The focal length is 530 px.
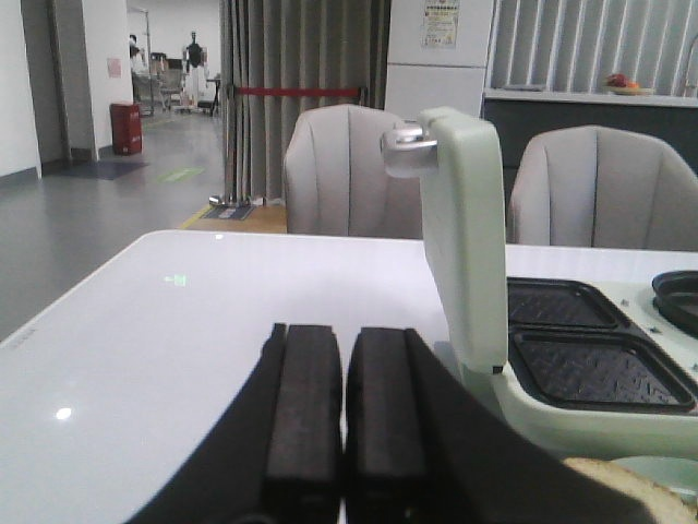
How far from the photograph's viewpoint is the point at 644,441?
37.1 cm

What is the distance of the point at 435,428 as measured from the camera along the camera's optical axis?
0.079m

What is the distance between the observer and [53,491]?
0.355 m

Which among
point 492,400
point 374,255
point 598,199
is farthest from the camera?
point 598,199

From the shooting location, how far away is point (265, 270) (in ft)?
2.482

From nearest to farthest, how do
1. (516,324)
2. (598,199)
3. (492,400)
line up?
(492,400) < (516,324) < (598,199)

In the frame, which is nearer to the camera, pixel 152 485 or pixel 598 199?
pixel 152 485

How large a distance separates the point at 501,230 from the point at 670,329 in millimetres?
267

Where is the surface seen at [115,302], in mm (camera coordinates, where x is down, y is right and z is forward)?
(77, -277, 636)

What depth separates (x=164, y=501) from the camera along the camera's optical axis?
0.064m

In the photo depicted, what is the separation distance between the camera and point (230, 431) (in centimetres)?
7.9

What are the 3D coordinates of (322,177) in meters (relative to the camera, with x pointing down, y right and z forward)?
(-0.192, -0.088, 1.701)

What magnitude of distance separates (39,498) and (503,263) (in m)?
0.335

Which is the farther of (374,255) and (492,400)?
(374,255)

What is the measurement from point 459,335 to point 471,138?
0.134m

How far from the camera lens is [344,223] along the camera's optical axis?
177.0 centimetres

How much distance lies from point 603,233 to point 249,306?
1.052 m

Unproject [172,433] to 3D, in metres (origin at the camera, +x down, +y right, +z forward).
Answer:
(0.151, -0.136, 0.415)

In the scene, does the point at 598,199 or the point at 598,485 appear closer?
the point at 598,485

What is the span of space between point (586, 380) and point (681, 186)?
3.508ft

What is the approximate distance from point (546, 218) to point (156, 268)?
0.966m

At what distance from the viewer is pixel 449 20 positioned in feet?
9.883

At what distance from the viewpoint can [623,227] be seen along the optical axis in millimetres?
1341
